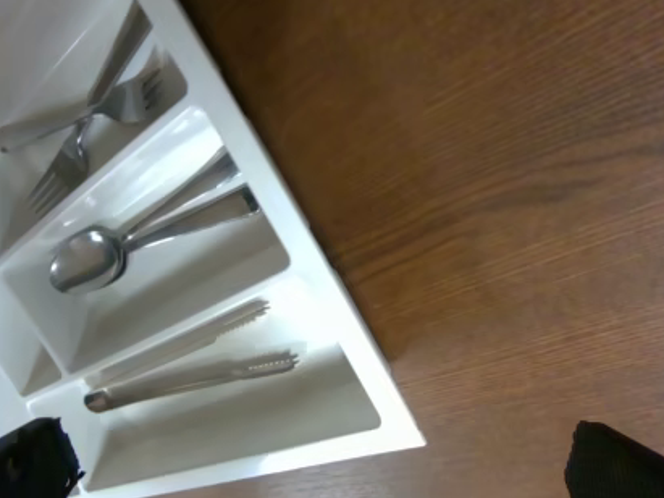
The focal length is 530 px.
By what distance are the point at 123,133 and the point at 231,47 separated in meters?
0.100

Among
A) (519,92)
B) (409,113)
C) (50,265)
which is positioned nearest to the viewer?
(519,92)

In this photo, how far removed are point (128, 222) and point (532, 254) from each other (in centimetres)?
26.4

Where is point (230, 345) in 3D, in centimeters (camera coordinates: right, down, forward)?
(-7.3, 6.9, 37.3)

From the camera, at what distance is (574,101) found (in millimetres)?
241

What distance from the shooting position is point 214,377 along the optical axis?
1.270ft

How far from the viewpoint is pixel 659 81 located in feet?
0.742

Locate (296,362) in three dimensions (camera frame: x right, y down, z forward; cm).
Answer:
(-2.4, 7.7, 35.3)

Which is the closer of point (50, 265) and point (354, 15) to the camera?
point (354, 15)

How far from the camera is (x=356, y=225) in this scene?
307mm

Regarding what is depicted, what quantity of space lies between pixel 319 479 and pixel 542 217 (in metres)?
0.258

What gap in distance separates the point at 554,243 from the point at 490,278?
0.125ft

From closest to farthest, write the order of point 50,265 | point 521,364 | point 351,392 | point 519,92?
point 519,92 < point 521,364 < point 351,392 < point 50,265

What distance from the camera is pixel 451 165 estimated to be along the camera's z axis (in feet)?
0.896

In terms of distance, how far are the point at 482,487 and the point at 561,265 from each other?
162 mm

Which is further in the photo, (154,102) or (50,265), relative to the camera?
(50,265)

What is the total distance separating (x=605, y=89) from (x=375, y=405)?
0.188 metres

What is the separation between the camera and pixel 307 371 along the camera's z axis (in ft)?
1.146

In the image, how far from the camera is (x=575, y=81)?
0.238 metres

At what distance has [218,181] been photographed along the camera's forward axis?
32.7 centimetres

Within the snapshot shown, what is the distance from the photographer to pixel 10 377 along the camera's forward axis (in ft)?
1.443

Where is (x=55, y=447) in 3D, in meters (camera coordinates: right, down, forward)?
(-0.048, 0.034, 0.088)
